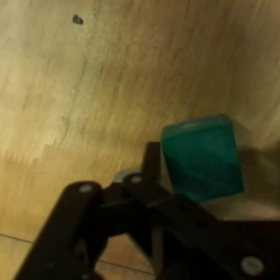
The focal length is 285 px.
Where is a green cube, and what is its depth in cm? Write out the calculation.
Position in the image: (201, 159)
Edge pixels: (166, 168), (238, 151)
Apparent span = sqrt((238 - 166)^2 + (168 - 151)^2) = 74 px
Physical span ≈ 3.8 cm
Distance from the camera = focal length * physical span / apparent span = 285 * 3.8 / 74 = 14.6 cm
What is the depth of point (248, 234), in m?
0.09
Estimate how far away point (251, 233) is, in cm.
9.0
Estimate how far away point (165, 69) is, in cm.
16.7
